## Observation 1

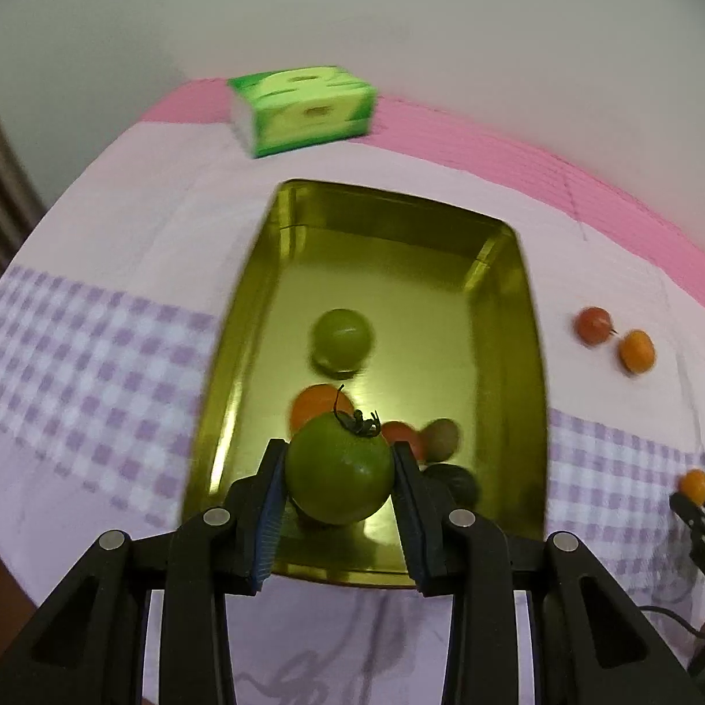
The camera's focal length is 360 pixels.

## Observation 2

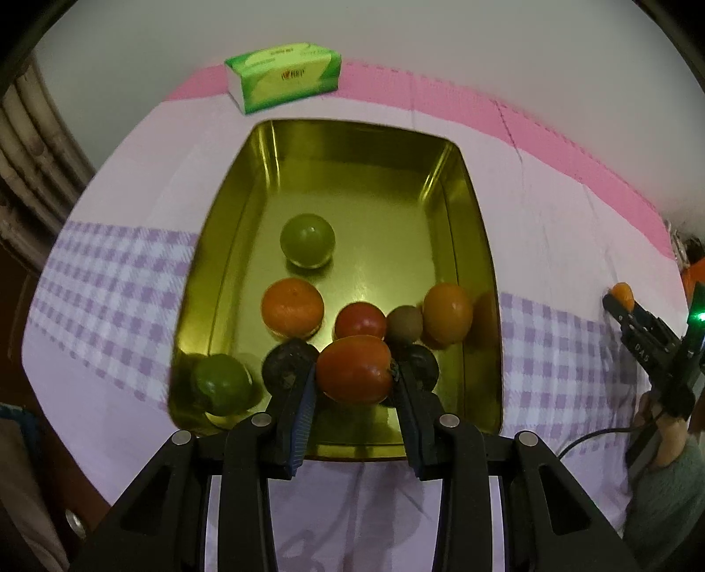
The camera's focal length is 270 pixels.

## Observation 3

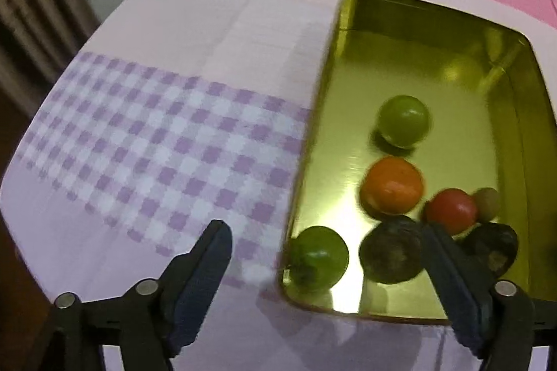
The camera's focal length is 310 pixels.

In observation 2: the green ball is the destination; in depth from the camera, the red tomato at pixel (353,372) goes farther
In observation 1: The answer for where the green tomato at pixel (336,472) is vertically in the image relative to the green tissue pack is down.
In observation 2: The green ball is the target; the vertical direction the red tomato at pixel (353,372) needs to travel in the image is up.
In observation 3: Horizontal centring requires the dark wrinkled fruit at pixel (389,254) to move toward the left.
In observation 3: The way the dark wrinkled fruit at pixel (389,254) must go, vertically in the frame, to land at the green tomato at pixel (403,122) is up.
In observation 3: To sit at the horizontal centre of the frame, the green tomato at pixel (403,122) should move left.
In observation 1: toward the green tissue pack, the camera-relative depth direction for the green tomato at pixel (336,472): farther
